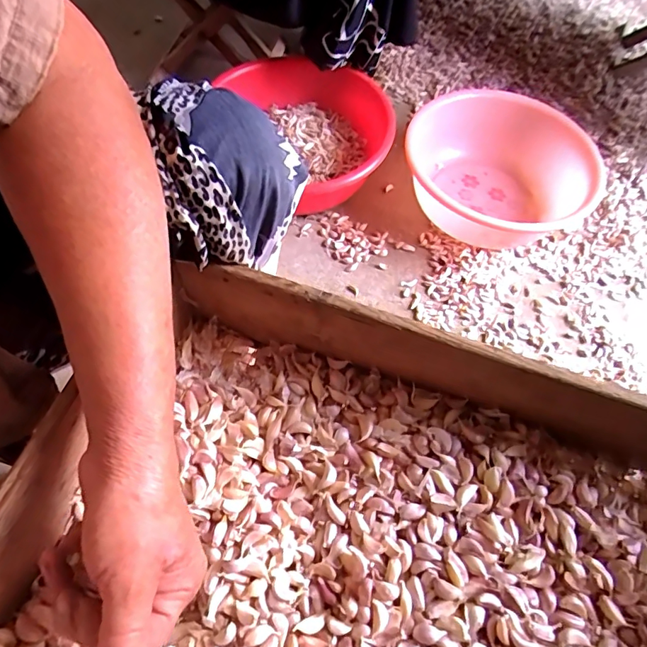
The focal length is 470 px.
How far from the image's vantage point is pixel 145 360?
26.1 cm

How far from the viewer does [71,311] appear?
266mm

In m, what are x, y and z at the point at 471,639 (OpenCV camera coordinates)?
(0.100, 0.215, 0.316)

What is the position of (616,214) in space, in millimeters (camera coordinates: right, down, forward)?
(600, -224, 955)

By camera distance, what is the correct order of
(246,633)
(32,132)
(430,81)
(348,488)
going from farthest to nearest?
1. (430,81)
2. (348,488)
3. (246,633)
4. (32,132)

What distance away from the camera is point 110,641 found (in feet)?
0.764

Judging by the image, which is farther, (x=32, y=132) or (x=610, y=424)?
(x=610, y=424)

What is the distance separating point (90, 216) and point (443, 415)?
297mm

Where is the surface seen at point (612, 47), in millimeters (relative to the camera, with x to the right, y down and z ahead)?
(736, -704, 1185)

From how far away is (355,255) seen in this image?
88.9 cm

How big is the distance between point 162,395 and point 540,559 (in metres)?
0.291

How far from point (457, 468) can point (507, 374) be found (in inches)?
3.57

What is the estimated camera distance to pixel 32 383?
1.108 ft

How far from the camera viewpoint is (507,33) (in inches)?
49.64

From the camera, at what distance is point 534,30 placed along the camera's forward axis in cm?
121.0

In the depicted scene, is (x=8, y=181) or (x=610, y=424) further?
(x=610, y=424)

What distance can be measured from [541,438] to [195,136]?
0.350 meters

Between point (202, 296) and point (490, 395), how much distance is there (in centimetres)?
25.1

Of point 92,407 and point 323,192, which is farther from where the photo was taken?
point 323,192

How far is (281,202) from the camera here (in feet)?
1.178

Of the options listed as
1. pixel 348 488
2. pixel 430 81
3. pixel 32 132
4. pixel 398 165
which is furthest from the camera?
pixel 430 81

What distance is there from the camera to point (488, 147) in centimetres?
97.2

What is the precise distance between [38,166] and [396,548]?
33.8 centimetres
